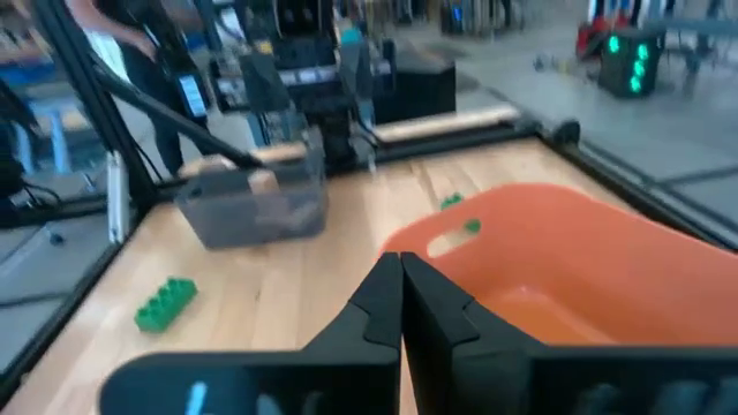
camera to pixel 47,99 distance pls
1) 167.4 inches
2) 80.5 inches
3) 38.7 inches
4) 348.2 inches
2
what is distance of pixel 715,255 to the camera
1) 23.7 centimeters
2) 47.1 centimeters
1
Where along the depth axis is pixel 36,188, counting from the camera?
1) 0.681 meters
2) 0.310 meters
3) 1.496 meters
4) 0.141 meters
1
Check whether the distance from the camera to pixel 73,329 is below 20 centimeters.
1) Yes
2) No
2
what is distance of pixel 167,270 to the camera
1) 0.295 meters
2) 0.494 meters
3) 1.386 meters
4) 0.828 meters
2
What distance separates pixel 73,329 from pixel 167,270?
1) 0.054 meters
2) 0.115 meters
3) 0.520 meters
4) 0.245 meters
2
